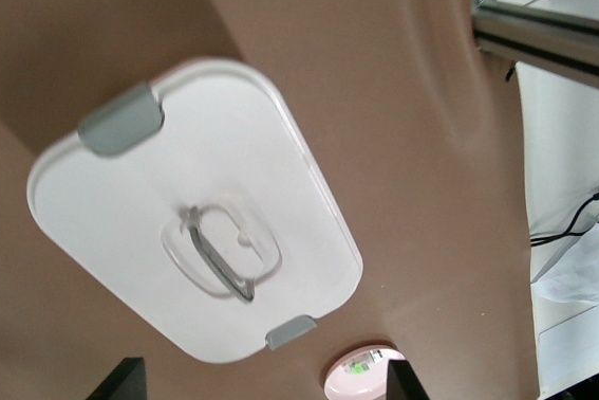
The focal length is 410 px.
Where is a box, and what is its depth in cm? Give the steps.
Location: (120, 212)
Endpoints: (96, 278), (313, 158)
Span in pixels = sqrt((313 - 96)^2 + (278 - 158)^2) = 248 px
Actual span ≈ 23.7 cm
Distance = focal length * actual span / span in pixels = 410 * 23.7 / 248 = 39.2 cm
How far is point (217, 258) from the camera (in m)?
0.398
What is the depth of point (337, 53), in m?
0.482
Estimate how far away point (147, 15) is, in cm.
41.1
